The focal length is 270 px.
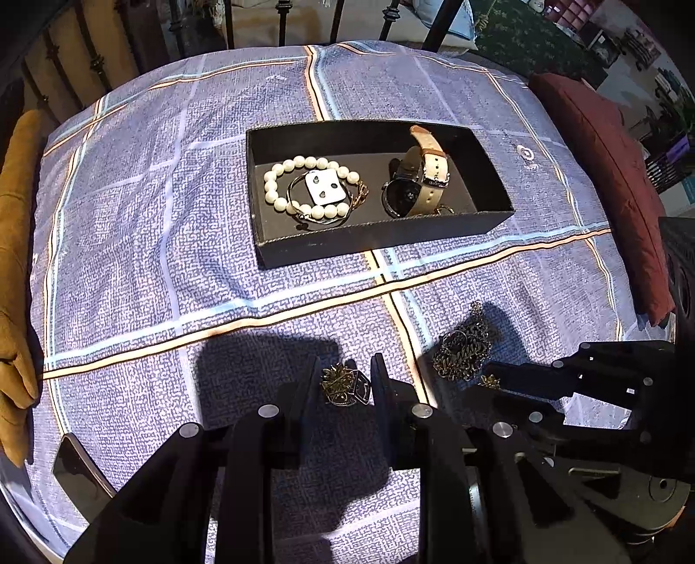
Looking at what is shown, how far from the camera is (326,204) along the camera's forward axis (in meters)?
0.195

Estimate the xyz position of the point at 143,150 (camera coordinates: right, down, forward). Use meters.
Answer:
(-0.201, -0.140, 0.178)

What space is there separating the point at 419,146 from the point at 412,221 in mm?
58

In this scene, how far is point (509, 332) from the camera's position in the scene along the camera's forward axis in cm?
19.2

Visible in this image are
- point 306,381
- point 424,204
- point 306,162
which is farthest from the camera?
point 306,162

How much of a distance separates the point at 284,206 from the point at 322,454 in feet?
0.565

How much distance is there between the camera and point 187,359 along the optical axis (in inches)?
5.78

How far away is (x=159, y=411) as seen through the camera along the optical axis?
0.132m

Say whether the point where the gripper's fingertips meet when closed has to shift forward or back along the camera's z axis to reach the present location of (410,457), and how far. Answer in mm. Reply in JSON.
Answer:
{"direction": "back", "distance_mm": 62}

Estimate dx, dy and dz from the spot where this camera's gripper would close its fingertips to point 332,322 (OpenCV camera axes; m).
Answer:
(-0.009, -0.015, 0.045)

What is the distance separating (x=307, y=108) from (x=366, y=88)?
8.4cm

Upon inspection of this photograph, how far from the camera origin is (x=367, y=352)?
0.567 feet

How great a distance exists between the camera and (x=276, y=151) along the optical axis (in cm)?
18.6

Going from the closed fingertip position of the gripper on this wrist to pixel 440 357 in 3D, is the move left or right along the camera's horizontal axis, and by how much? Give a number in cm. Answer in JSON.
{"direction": "right", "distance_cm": 6.7}

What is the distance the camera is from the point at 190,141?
18.7 centimetres

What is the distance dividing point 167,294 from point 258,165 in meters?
0.125

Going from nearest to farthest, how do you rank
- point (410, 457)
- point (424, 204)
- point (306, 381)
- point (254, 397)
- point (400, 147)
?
point (410, 457), point (306, 381), point (254, 397), point (424, 204), point (400, 147)

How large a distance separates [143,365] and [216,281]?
0.268ft

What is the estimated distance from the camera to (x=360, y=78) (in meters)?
0.247

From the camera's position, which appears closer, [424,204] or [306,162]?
[424,204]

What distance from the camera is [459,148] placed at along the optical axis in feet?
0.724

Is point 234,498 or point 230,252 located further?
point 230,252

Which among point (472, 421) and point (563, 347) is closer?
point (472, 421)

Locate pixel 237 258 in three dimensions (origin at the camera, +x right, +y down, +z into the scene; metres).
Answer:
(-0.077, -0.023, 0.176)

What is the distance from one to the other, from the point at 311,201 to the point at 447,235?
112 millimetres

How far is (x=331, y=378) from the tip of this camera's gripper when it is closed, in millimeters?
24

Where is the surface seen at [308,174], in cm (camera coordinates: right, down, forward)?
(-3.0, -9.3, 19.5)
